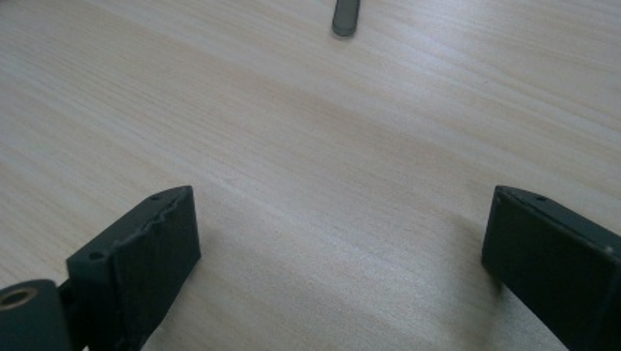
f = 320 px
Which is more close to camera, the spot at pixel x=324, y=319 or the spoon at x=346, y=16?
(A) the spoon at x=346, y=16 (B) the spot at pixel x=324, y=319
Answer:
B
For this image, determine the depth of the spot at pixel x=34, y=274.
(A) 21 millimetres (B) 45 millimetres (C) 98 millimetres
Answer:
C
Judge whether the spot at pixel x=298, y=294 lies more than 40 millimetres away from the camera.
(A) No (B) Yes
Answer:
B
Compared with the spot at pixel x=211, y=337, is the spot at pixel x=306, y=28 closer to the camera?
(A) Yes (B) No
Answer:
B
